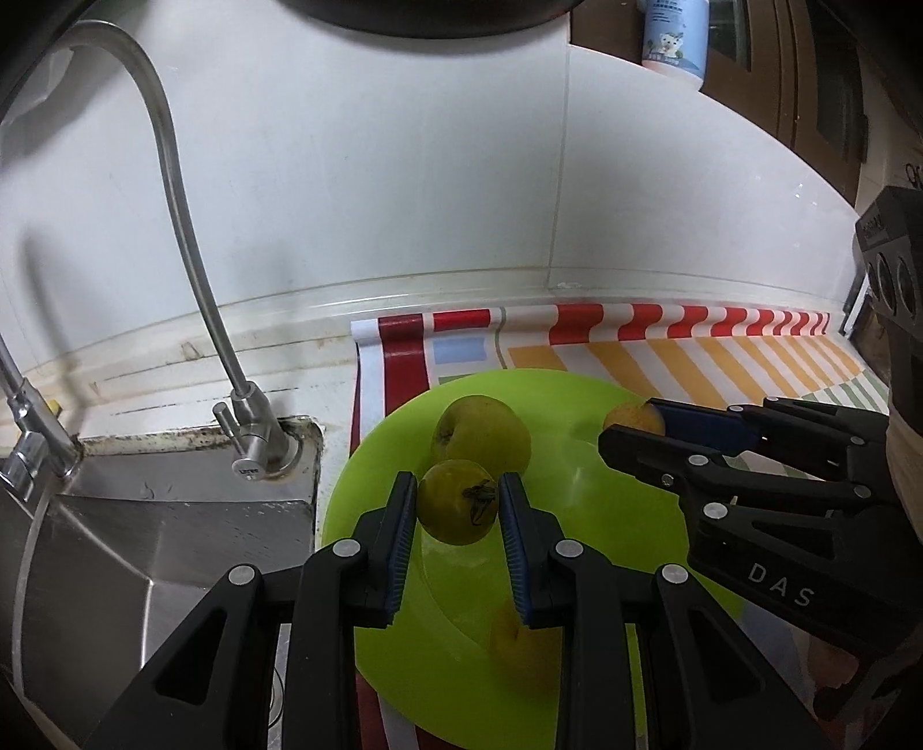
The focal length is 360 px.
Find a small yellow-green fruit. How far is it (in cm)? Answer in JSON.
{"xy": [455, 502], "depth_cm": 10.6}
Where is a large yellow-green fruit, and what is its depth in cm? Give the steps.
Position in the image: (481, 433)
Edge pixels: (437, 423), (531, 449)
Size in pixels = √((531 − 437)² + (449 − 423)²) = 98 px
Actual size ≈ 4.7 cm
Depth = focal length × actual size / size in pixels = 360 × 4.7 / 98 = 17.3 cm
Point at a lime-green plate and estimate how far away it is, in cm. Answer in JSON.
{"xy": [598, 514], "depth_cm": 17.2}
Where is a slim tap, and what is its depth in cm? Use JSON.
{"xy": [253, 427], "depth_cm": 18.7}
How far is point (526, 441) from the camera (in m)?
0.172
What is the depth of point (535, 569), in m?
0.075
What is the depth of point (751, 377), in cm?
26.8
